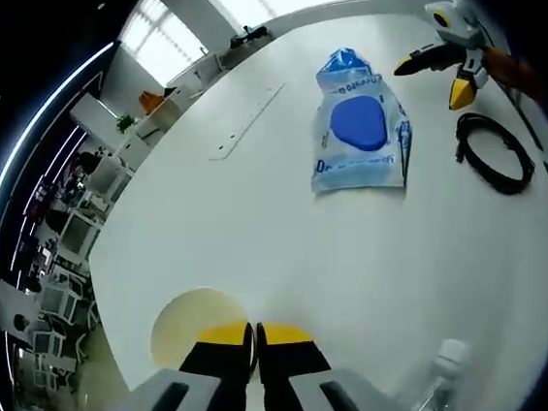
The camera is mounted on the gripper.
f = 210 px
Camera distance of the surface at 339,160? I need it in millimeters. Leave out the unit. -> 221
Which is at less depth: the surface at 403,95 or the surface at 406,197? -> surface at 406,197
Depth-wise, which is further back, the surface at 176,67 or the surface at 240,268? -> surface at 176,67
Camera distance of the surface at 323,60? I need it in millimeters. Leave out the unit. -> 485
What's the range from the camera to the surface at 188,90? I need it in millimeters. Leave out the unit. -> 2779
